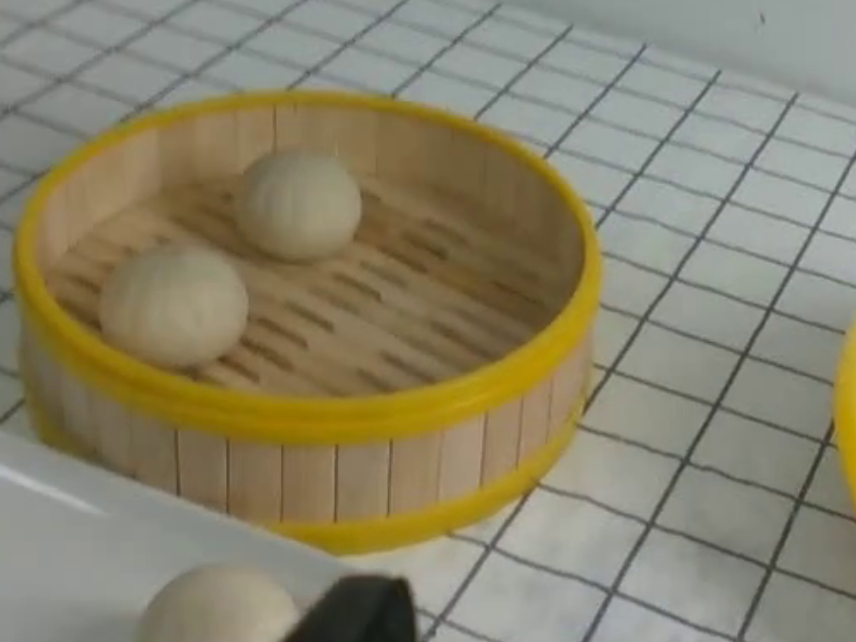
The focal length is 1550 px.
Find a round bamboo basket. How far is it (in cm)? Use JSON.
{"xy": [381, 417], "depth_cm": 52.8}
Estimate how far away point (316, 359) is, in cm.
59.7
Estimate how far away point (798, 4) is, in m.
0.857
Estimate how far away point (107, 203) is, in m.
0.632
